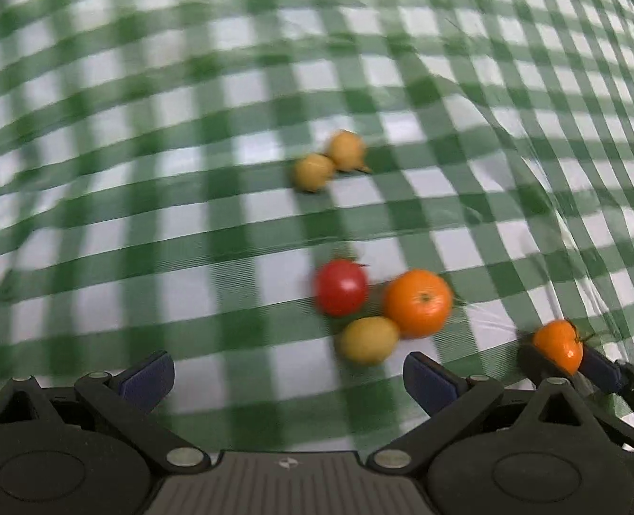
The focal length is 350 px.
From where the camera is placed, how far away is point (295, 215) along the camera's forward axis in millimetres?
235

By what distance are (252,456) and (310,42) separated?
0.309 m

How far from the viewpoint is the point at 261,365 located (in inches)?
7.23

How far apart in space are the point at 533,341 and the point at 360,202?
150 mm

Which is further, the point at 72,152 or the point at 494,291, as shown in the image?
the point at 72,152

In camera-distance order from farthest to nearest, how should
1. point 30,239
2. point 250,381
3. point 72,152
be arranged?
point 72,152
point 30,239
point 250,381

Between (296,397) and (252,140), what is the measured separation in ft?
0.629

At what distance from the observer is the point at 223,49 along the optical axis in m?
0.257

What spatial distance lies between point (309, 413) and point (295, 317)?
55 mm

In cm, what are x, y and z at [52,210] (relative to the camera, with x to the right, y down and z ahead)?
(-21.3, -4.1, 22.5)

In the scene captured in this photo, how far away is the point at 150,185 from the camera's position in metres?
0.241

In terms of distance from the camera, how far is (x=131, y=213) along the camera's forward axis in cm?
22.8

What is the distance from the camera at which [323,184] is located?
9.58 inches

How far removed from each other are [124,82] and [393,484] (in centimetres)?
32.6

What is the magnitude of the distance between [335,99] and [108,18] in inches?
8.59

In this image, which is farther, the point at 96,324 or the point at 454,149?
the point at 454,149

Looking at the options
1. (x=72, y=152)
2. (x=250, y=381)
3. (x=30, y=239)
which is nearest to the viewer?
(x=250, y=381)

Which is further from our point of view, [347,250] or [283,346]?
[347,250]

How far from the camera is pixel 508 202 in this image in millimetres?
252

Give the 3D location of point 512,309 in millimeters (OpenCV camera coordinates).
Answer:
(132, 34, 209)

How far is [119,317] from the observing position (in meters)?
0.190

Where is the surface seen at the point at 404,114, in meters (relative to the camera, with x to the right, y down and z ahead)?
(0.077, -0.123, 0.280)

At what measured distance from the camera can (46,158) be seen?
24.3 centimetres
